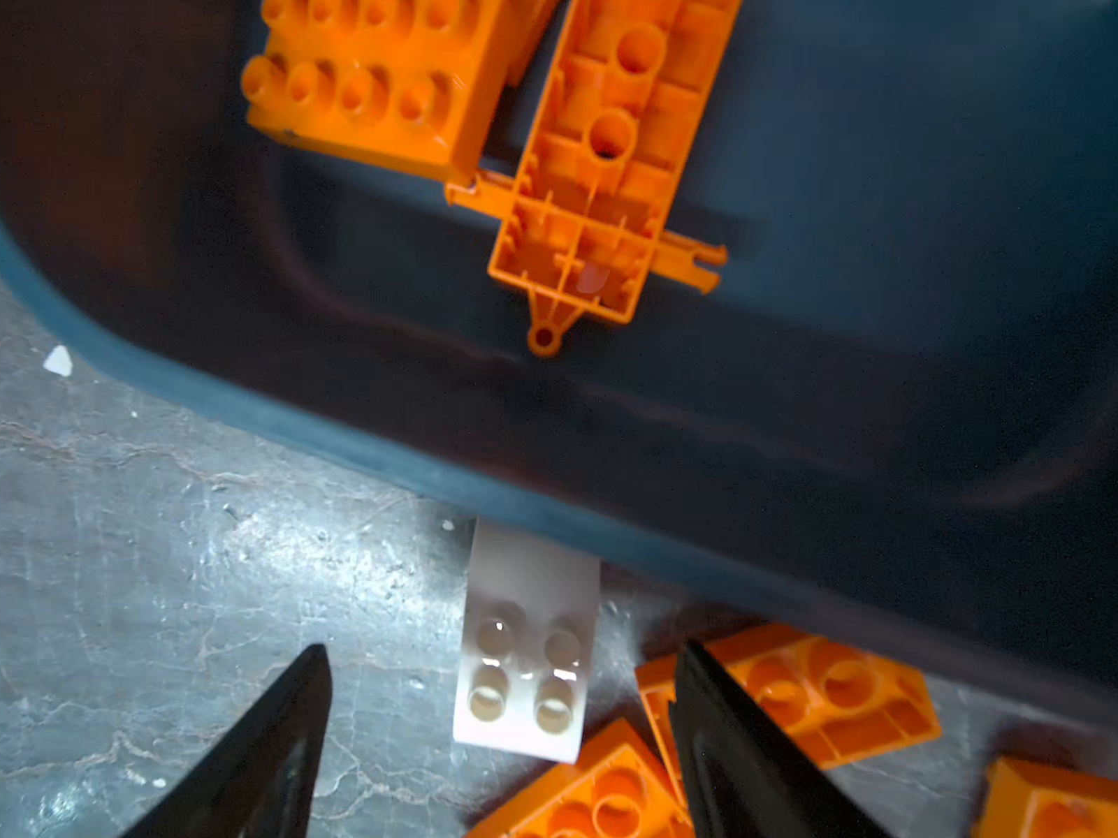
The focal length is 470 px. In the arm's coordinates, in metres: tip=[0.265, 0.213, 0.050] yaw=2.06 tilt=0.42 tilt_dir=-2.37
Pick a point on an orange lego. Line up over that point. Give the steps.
Orange lego: at (1046, 801)
Spot straight below the gripper: (508, 627)
Error right in the image: about 0.129 m
Error up in the image: about -0.037 m
Image right, in the arm's axes = (cos(yaw), sin(yaw)) = (cos(2.06), sin(2.06)) = (-0.470, 0.883)
Image up, in the arm's axes = (-sin(yaw), cos(yaw)) = (-0.883, -0.470)
Move = error right * image right + error up * image up = 0.129 * (-0.470, 0.883) + (-0.037) * (-0.883, -0.470) = (-0.028, 0.131) m
New position = tip + move = (0.265, 0.213) + (-0.028, 0.131) = (0.237, 0.344) m
Length of the move = sqrt((-0.028)^2 + 0.131^2) = 0.134 m
Already lined up (within 0.02 m)? 0.134 >= 0.02, so no
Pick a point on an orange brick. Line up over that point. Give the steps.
Orange brick: at (604, 795)
Spot straight below the gripper: (508, 627)
Error right in the image: about 0.025 m
Error up in the image: about -0.045 m
Image right, in the arm's axes = (cos(yaw), sin(yaw)) = (cos(2.06), sin(2.06)) = (-0.470, 0.883)
Image up, in the arm's axes = (-sin(yaw), cos(yaw)) = (-0.883, -0.470)
Move = error right * image right + error up * image up = 0.025 * (-0.470, 0.883) + (-0.045) * (-0.883, -0.470) = (0.028, 0.043) m
New position = tip + move = (0.265, 0.213) + (0.028, 0.043) = (0.293, 0.256) m
Length of the move = sqrt(0.028^2 + 0.043^2) = 0.051 m
Already lined up (within 0.02 m)? 0.051 >= 0.02, so no
